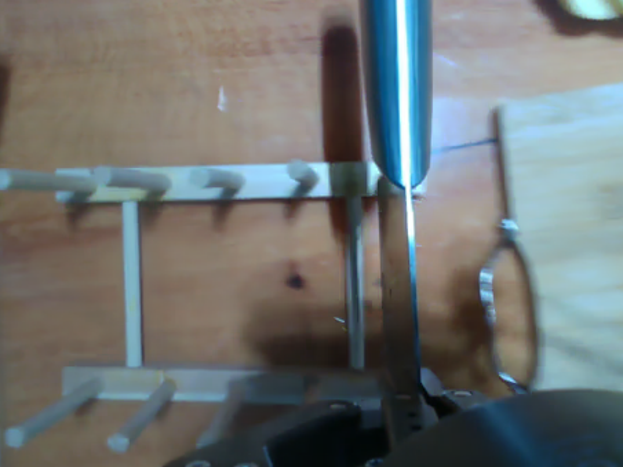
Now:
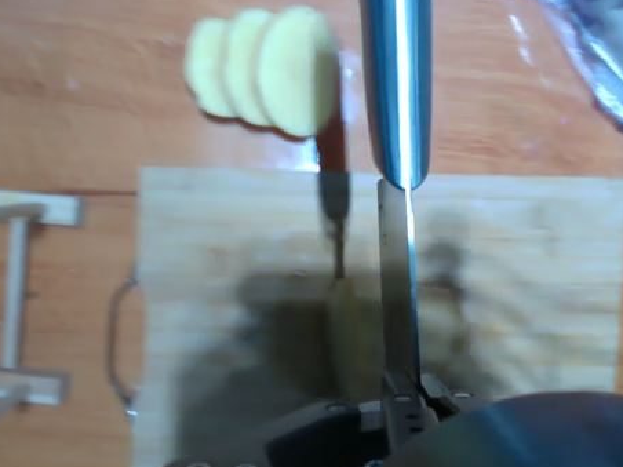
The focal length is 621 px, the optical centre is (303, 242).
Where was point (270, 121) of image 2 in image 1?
out of view
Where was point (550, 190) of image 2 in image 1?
out of view
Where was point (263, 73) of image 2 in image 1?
out of view
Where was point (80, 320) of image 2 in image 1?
[440, 304]
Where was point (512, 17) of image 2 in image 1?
out of view
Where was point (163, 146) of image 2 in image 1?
[508, 78]
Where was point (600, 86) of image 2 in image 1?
out of view
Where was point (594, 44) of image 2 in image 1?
out of view
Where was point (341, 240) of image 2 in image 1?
out of view
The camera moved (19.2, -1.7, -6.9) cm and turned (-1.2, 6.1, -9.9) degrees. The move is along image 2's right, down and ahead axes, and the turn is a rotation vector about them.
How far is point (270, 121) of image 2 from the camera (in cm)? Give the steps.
In image 1: out of view, so can't triangulate
Depth by eye ≈ 40.7 cm
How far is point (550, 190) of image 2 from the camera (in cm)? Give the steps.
In image 1: out of view, so can't triangulate
Depth by eye ≈ 42.5 cm
